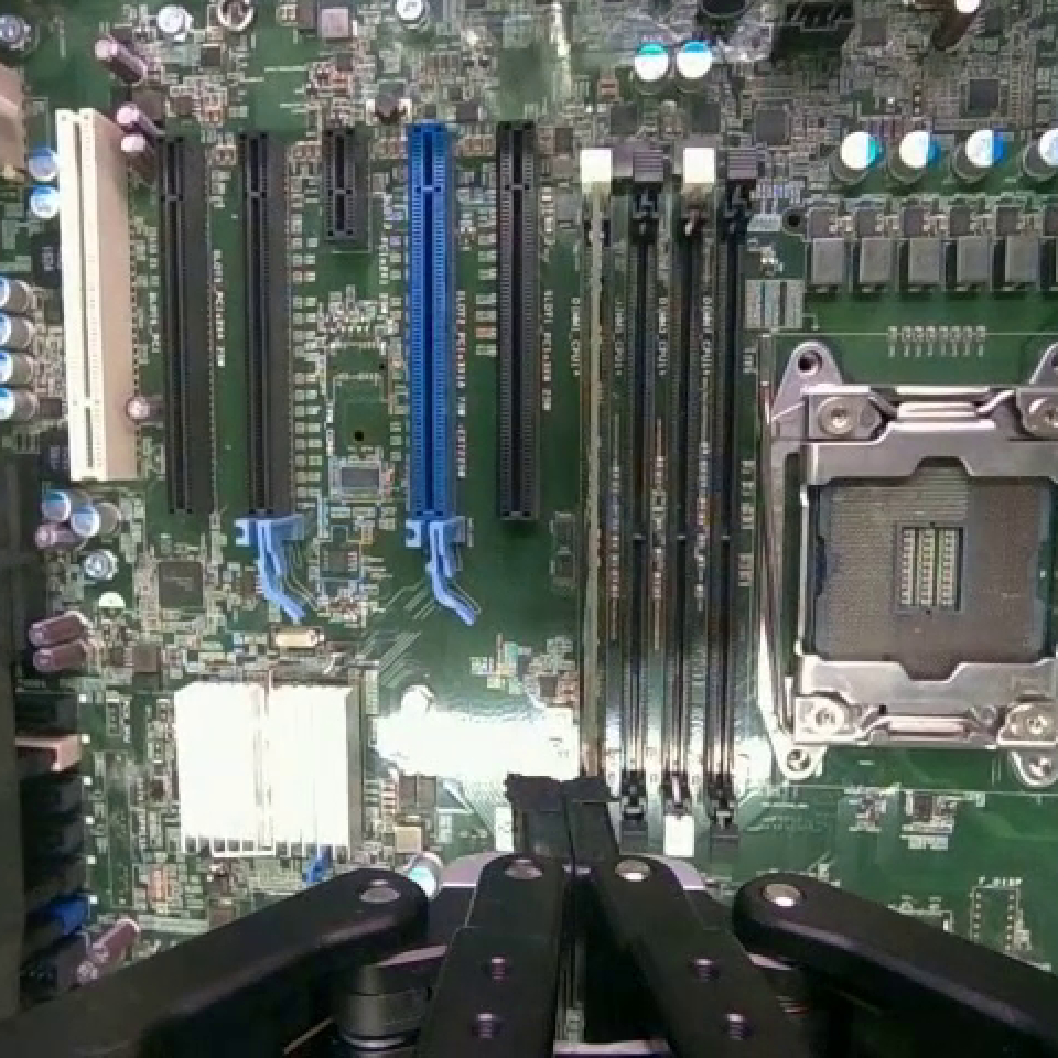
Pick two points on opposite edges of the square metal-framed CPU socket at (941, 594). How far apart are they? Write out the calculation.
Real size ~ 8.3 cm
Opposite edges: (941, 389), (941, 746)
Apparent size = 746 - 389 = 357 px
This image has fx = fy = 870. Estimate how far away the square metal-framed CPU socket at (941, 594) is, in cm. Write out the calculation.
Distance = focal length * real size / apparent size = 870 * 8.3 / 357 = 20.2 cm
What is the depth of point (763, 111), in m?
0.20
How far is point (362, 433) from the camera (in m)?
0.21
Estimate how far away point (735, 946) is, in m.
0.09
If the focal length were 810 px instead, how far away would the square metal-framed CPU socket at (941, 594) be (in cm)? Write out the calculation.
Distance = focal length * real size / apparent size = 810 * 8.3 / 357 = 18.8 cm
